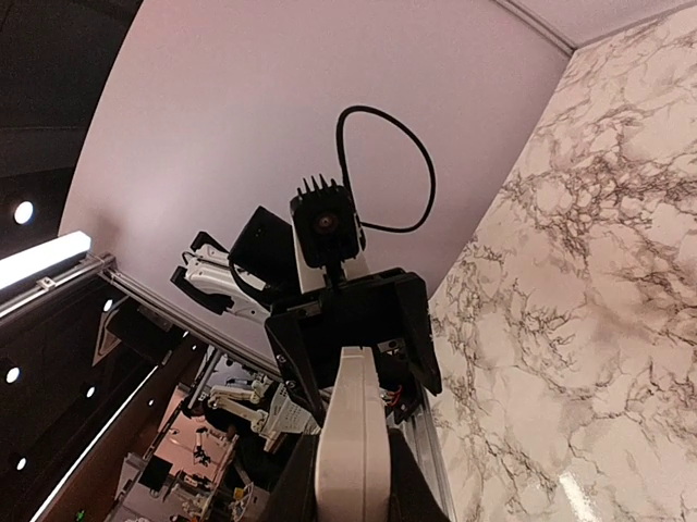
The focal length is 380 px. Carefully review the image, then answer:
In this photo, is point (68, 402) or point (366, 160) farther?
point (68, 402)

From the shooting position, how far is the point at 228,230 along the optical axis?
81.1 cm

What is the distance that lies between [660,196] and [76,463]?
526.5cm

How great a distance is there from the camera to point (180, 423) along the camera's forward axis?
351.4 cm

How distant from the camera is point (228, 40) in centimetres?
69.8

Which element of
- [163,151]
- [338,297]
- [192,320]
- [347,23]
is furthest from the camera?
[192,320]

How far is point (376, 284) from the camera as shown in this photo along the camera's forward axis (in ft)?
0.811

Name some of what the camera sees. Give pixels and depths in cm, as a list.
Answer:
- strip light [44,259]: 61.1 cm

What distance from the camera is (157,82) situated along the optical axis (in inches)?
28.64

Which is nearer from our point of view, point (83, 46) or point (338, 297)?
point (338, 297)

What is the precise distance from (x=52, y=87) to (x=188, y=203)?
2046mm

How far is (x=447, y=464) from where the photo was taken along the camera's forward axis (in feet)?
1.306

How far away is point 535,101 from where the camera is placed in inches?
27.44

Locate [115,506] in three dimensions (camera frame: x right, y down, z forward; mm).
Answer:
(-2079, 2301, 2523)

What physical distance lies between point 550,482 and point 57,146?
3.025 metres

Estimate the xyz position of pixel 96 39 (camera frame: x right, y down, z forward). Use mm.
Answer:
(-1663, -1496, 1884)

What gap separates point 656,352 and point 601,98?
1.391 feet

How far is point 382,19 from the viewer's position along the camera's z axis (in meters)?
0.676
